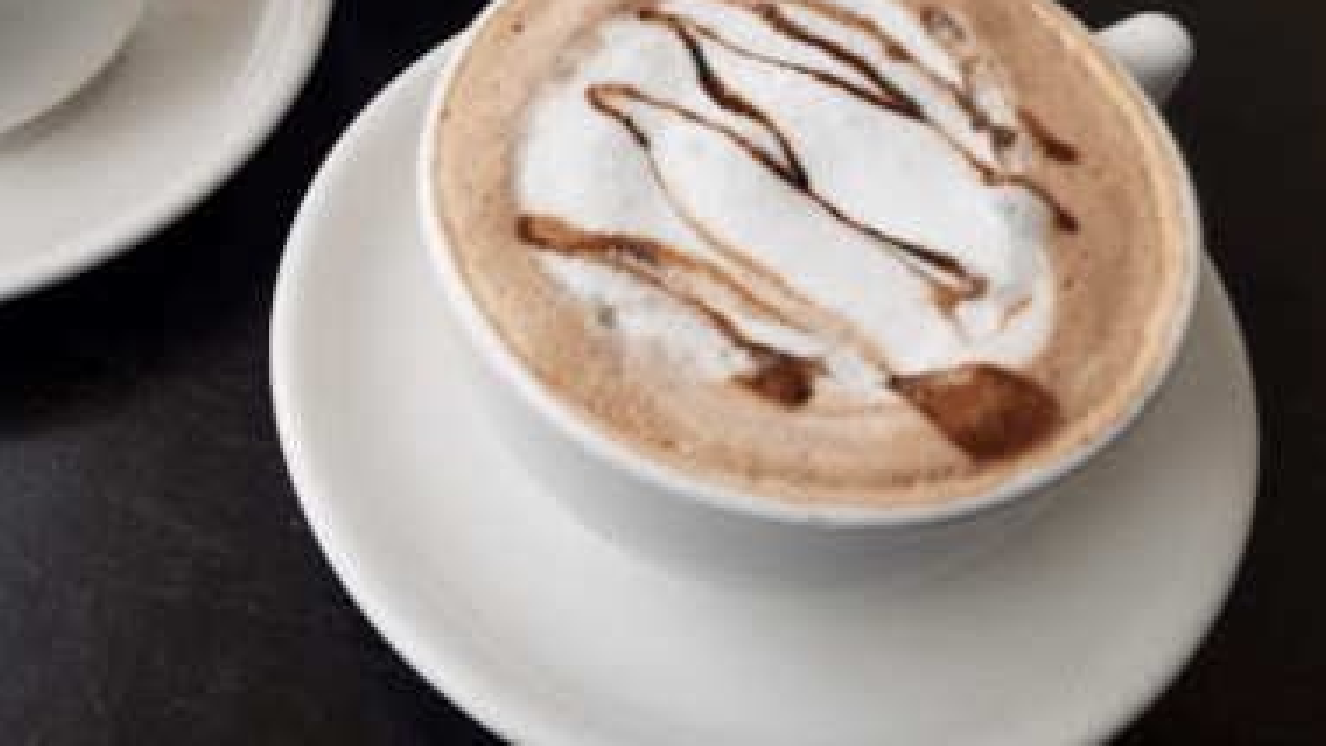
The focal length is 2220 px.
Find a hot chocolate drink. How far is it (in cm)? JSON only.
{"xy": [813, 208], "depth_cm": 34.7}
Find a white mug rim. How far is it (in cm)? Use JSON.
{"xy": [753, 499], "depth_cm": 31.6}
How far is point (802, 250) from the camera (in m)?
0.342
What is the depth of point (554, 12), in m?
0.380
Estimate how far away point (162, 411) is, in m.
0.398
